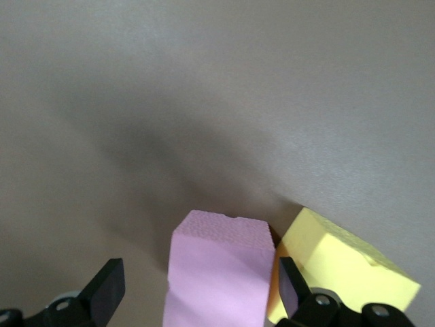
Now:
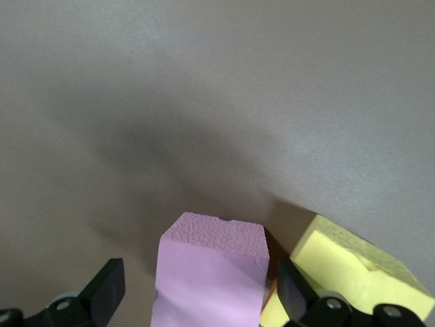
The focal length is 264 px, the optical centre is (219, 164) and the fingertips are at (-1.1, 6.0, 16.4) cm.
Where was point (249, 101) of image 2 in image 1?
[242, 99]
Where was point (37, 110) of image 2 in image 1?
[42, 103]
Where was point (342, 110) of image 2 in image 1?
[328, 109]
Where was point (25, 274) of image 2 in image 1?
[32, 267]
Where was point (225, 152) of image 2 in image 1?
[219, 146]
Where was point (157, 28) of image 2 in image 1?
[157, 28]
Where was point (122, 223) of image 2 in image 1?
[130, 219]
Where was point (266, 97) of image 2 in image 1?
[258, 95]
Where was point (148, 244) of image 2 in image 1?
[157, 240]
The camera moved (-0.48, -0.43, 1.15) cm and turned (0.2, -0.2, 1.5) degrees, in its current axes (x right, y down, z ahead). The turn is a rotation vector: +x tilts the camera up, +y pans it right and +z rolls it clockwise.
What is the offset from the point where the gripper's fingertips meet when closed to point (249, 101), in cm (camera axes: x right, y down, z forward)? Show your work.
In image 1: (242, 99)
Lens distortion: small
Without the rotation = (242, 99) rotated by (-0.2, 0.2, -1.5) degrees = (241, 99)
Disparity in x = 241 - 249 = -8 px, too small to triangulate
Estimated depth ~ 18.7 cm
Right of the camera = (x - centre x) * depth / focal length = (249 - 219) * 18.7 / 264 = 2.1 cm
Down from the camera = (y - centre y) * depth / focal length = (101 - 164) * 18.7 / 264 = -4.5 cm
Offset = (right, down, depth) - fingertips = (2.1, -4.5, 18.7) - (-1.1, 6.0, 16.4) = (3.2, -10.5, 2.3) cm
If I closed now, would that point be between the fingertips? no
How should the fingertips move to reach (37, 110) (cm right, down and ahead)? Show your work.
In image 1: (42, 103)
Lens distortion: small
Without the rotation = (42, 103) rotated by (-0.2, 0.2, -1.5) degrees = (42, 109)
Disparity in x = 42 - 37 = 5 px, too small to triangulate
Estimated depth ~ 20.5 cm
Right of the camera ~ -14.3 cm
Down from the camera ~ -4.3 cm
Offset = (right, down, depth) - fingertips = (-14.3, -4.3, 20.5) - (-1.1, 6.0, 16.4) = (-13.2, -10.3, 4.1) cm
If I closed now, would that point be between the fingertips? no
